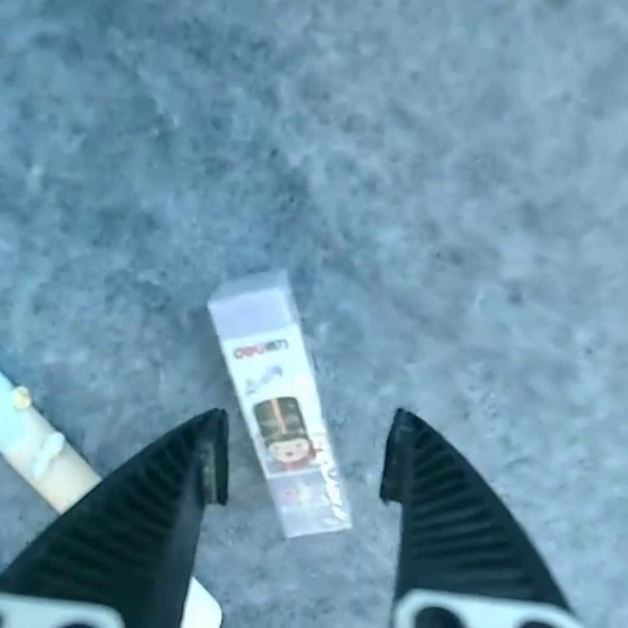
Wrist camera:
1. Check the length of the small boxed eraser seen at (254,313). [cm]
6.2
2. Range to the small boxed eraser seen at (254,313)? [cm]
11.5
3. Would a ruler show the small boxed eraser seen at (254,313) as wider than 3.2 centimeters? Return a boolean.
False
